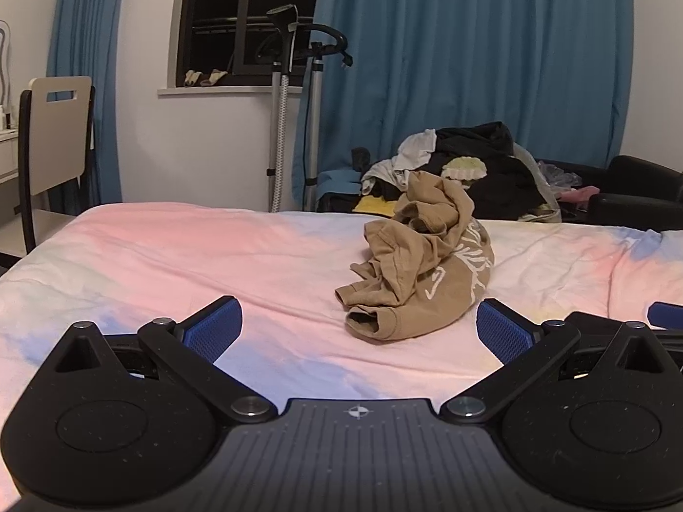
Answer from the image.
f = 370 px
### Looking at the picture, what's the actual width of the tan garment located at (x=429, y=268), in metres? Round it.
0.16

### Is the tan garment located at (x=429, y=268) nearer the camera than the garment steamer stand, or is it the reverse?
tan garment

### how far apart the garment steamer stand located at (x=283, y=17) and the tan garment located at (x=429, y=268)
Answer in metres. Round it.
1.06

